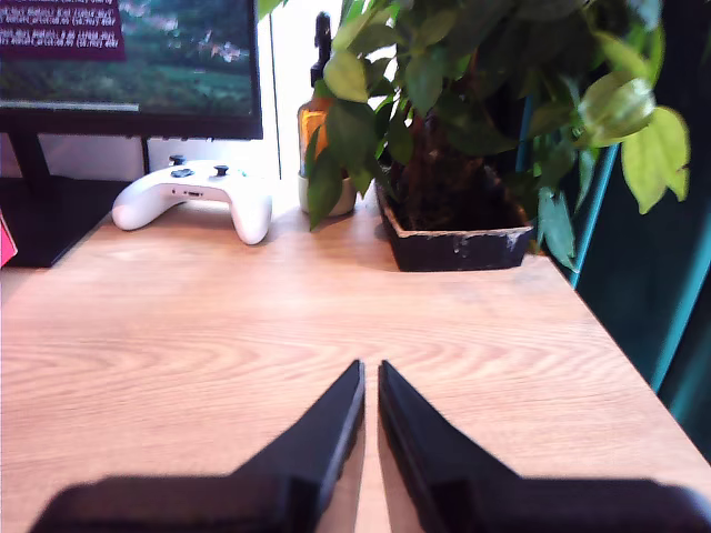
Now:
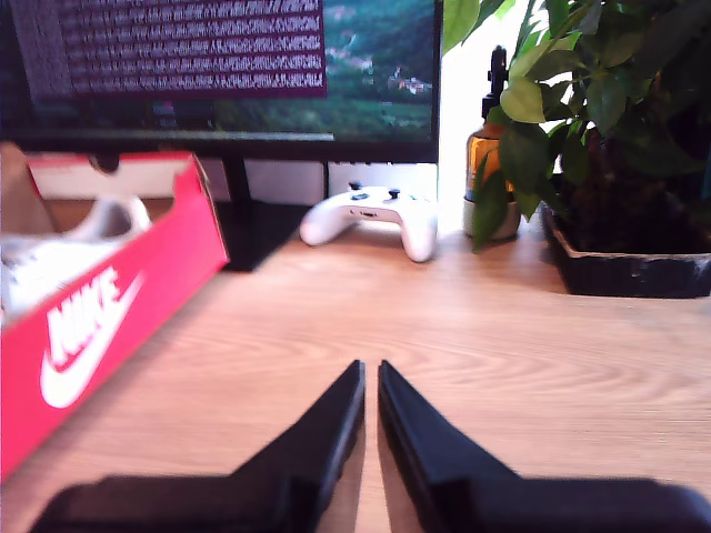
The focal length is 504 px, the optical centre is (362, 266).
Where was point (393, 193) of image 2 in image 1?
[221, 169]
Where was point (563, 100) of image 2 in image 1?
[388, 75]
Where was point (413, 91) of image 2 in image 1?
[228, 59]
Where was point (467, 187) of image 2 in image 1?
[301, 161]
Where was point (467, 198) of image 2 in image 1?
[301, 174]
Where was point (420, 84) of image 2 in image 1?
[236, 52]
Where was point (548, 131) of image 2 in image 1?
[374, 107]
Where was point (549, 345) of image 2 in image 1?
[380, 328]
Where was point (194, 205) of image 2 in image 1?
out of view
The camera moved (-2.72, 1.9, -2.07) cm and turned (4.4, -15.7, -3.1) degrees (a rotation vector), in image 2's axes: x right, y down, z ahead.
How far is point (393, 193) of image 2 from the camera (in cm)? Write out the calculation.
In image 1: (221, 169)
Lens distortion: small
Without the rotation = (221, 169) rotated by (-4.4, 15.7, 3.1) degrees = (368, 208)
Disparity in x = 368 − 393 = -25 px
Pixels from centre = 368 − 362 = 6 px
Depth = (focal length × move right − pixels from centre × move ahead) ÷ disparity = (504 × (-2.72) − 6 × (-2.07)) ÷ (-25) = (-1370.88 − (-12.42)) ÷ (-25) = -1358.46 ÷ (-25) = 54.3 cm
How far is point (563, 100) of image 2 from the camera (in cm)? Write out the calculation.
In image 1: (388, 75)
Lens distortion: small
Without the rotation = (388, 75) rotated by (-4.4, 15.7, 3.1) degrees = (539, 115)
Disparity in x = 539 − 563 = -24 px
Pixels from centre = 539 − 362 = 177 px
Depth = (focal length × move right − pixels from centre × move ahead) ÷ disparity = (504 × (-2.72) − 177 × (-2.07)) ÷ (-24) = (-1370.88 − (-366.39)) ÷ (-24) = -1004.49 ÷ (-24) = 41.9 cm
